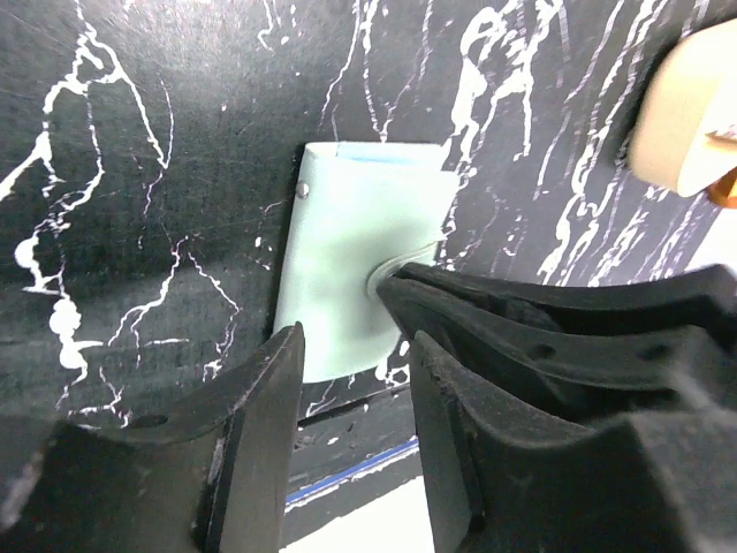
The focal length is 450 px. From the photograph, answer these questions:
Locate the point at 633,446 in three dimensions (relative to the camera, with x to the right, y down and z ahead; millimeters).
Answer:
(21, 13, 34)

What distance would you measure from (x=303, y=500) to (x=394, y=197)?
0.217 m

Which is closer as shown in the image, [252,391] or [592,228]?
[252,391]

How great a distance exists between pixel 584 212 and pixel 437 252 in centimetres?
15.3

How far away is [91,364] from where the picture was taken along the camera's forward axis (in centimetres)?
16.1

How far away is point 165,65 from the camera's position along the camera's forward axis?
0.129 m

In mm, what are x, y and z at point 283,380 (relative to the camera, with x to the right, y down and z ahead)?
(-20, 27, 119)

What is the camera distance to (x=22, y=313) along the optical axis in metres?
0.139

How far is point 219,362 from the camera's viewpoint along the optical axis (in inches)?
7.75

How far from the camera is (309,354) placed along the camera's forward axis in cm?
21.0

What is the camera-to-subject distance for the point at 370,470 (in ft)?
1.089

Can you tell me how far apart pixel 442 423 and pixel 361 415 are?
0.689 ft

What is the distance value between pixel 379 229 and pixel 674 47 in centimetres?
25.4

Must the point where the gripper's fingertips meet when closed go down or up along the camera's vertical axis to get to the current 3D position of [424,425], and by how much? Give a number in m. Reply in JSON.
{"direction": "down", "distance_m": 0.019}

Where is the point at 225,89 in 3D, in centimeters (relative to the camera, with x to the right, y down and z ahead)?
(-4.3, -6.0, 14.2)

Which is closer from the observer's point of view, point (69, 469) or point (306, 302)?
point (69, 469)

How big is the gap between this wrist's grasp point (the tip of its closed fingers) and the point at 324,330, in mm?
60

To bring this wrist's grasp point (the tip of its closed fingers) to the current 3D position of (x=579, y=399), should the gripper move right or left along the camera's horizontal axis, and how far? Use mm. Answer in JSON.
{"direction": "right", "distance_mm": 64}

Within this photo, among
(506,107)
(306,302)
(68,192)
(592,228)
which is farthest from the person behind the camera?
(592,228)

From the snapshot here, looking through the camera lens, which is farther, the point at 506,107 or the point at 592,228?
the point at 592,228

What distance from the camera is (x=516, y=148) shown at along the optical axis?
24.6 cm

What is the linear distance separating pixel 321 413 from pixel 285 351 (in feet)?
0.504

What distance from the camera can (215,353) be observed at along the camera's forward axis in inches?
7.61

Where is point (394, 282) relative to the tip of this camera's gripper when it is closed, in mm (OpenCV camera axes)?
(17, -18, 46)

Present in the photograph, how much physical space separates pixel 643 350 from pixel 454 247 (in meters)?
0.144

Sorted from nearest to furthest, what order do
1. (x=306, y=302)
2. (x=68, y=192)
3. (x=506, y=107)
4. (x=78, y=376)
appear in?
1. (x=68, y=192)
2. (x=78, y=376)
3. (x=306, y=302)
4. (x=506, y=107)

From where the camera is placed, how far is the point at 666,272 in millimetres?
546
